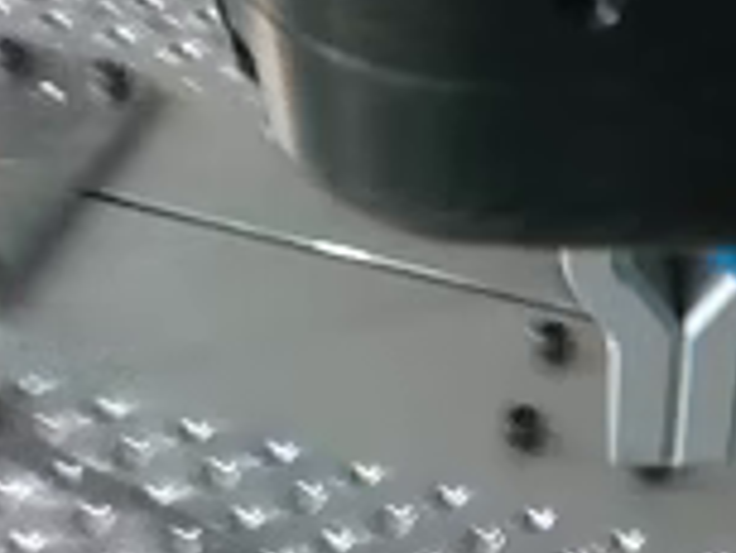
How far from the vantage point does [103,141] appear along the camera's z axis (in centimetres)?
40.9

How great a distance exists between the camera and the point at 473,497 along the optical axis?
0.324m

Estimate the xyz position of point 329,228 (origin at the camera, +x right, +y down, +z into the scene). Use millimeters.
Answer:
(-10, -13, 390)

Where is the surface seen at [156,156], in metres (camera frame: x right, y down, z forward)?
(-0.057, -0.032, 0.411)

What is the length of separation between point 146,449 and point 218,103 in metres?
0.131

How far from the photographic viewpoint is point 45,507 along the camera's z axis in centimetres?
32.1

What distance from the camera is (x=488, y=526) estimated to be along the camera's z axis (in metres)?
0.317

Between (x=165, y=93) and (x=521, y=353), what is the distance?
0.139 meters

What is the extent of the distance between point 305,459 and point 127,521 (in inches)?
1.59

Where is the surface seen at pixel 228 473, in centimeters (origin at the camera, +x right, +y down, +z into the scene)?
(-3.1, 4.4, 32.8)

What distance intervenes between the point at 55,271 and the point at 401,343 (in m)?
0.088

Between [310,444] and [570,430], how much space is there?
2.37 inches

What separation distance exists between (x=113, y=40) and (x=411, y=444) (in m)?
0.181

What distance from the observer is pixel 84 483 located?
32.6cm

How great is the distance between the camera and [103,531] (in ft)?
1.038

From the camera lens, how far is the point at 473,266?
380 mm

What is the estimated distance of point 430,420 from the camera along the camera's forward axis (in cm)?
34.1

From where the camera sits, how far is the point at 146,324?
36.3cm
